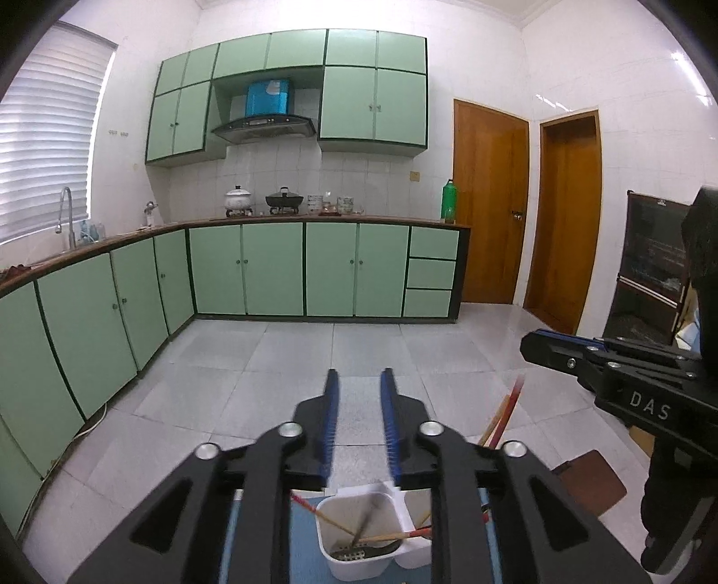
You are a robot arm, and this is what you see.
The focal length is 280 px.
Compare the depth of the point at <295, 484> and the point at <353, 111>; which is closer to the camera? point at <295, 484>
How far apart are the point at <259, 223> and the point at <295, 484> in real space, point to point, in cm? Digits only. 194
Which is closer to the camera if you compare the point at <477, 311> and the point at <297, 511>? point at <297, 511>
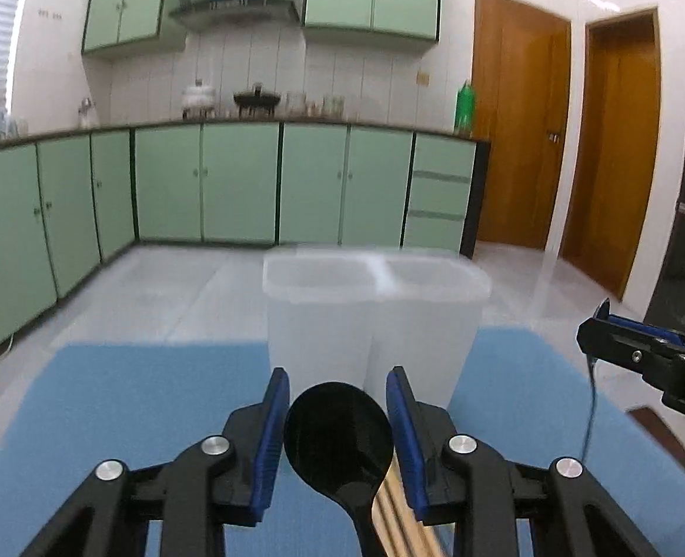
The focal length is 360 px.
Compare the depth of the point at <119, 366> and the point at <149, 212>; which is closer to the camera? point at <119, 366>
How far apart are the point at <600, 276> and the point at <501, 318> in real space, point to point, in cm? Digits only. 133
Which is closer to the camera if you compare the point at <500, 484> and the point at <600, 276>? point at <500, 484>
